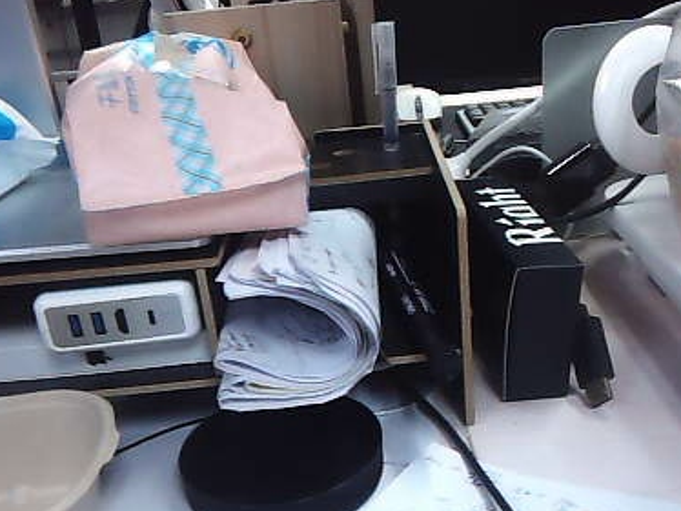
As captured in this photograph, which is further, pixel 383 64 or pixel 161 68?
pixel 383 64

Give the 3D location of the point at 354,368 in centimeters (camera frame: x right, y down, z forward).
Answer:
(0.6, 5.4, 39.2)

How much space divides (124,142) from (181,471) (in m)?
0.157

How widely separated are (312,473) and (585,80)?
0.353 metres

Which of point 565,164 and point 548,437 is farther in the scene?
point 565,164

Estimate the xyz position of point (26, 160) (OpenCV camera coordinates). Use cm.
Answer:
(-18.5, -5.5, 50.3)

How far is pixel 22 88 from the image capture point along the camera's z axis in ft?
1.757

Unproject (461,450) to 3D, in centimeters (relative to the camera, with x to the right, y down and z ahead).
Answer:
(6.1, 9.9, 41.3)

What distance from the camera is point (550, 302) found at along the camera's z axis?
1.433 ft

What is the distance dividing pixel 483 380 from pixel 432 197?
112 millimetres

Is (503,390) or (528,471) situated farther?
(503,390)

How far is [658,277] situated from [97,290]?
31.5cm

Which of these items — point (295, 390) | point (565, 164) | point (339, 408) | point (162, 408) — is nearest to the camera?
point (295, 390)

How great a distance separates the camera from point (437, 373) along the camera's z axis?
0.410m

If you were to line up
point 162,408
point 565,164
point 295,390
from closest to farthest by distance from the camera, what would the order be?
1. point 295,390
2. point 162,408
3. point 565,164

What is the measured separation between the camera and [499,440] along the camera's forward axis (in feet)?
1.375

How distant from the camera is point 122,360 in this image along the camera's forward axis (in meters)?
0.434

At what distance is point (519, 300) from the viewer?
435 mm

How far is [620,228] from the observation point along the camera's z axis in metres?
0.543

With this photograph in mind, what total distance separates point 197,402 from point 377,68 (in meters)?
0.229

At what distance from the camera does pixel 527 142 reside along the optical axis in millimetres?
639

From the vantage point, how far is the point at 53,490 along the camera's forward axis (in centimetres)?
41.2

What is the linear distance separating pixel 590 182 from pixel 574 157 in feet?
0.076
